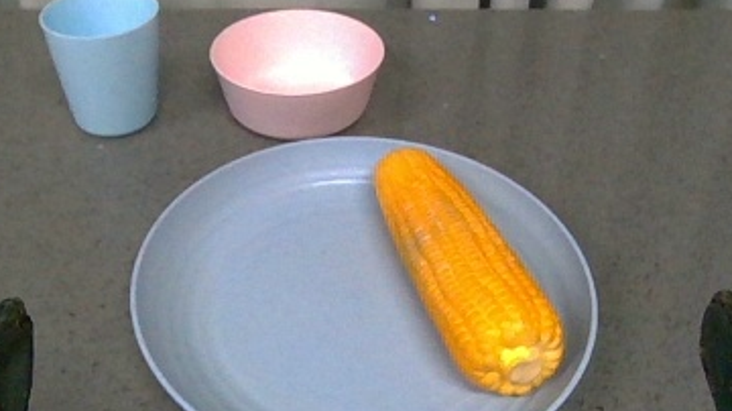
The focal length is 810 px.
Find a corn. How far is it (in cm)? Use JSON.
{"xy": [497, 324], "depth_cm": 34.6}
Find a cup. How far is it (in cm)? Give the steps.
Location: (82, 15)
Endpoints: (53, 61), (157, 61)
Size in pixels = 157 - 53 = 104 px
True size ≈ 6.5 cm
Depth = focal length × true size / size in pixels = 810 × 6.5 / 104 = 50.6 cm
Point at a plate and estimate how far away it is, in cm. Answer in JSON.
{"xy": [277, 310], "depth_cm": 40.8}
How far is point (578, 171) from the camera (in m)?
0.512
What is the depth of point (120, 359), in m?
0.390
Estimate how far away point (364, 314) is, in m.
0.405
